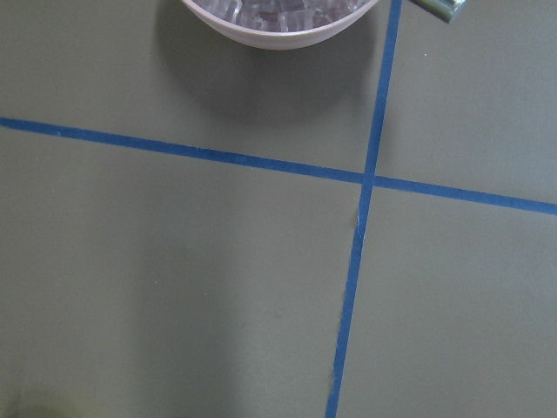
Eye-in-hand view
how far is the point at (374, 395) from the point at (25, 147) in real life
Answer in cm. Roughly is fine.
Answer:
Best guess: 40 centimetres.
What's the camera's distance to the point at (25, 147), in cm? Roughly is fine.
Answer:
Somewhere near 37 centimetres.
I want to know how far the point at (374, 395) is from the camera. Answer in cm. Roughly is fine.
Answer:
Maybe 37 centimetres.
Report the depth value at the point at (226, 60). Answer in cm. Roughly is fine.
Answer:
37 centimetres, roughly.
Can you estimate how far the point at (432, 340) is from the point at (175, 155), in cm? Roughly is fine.
Answer:
roughly 29 centimetres
